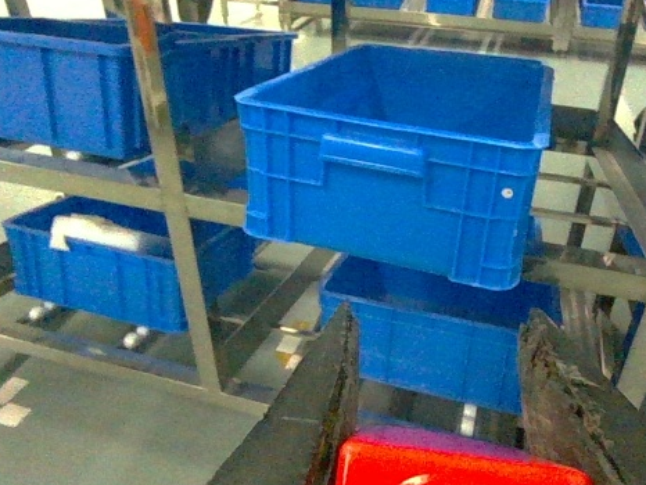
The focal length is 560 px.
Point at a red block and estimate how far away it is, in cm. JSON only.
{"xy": [462, 482], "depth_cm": 6.4}
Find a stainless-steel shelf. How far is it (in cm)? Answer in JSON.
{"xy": [158, 129], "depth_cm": 73.2}
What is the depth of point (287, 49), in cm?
141.5
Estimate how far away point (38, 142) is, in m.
0.89
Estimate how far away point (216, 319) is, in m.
0.93
